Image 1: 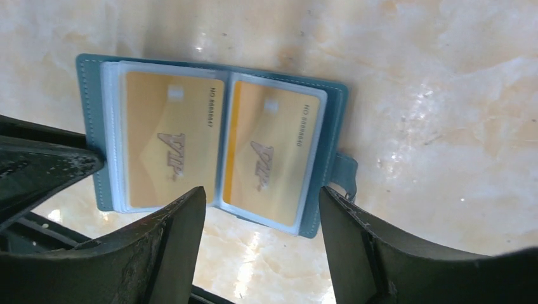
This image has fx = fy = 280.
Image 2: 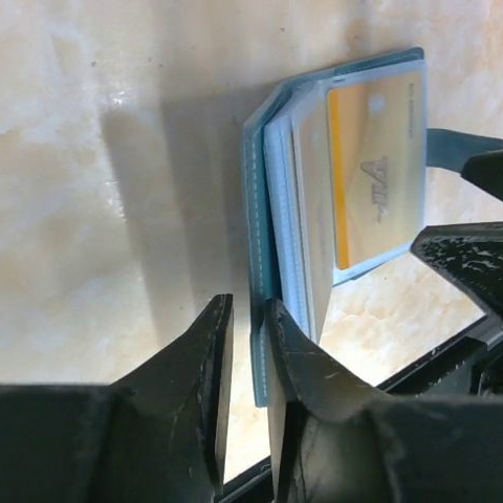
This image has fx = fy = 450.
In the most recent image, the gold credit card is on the right.
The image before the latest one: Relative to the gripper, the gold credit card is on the left.
